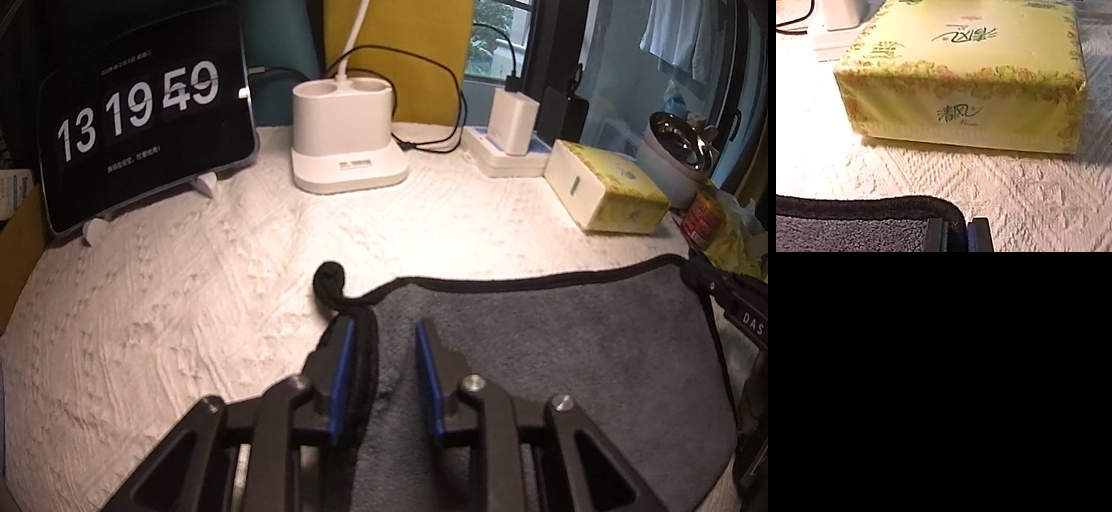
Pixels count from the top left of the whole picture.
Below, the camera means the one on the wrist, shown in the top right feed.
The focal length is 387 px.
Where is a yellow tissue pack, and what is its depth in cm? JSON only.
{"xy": [967, 75], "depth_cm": 17.1}
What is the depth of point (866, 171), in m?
0.20
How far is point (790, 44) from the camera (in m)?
0.31
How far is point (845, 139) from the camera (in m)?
0.22
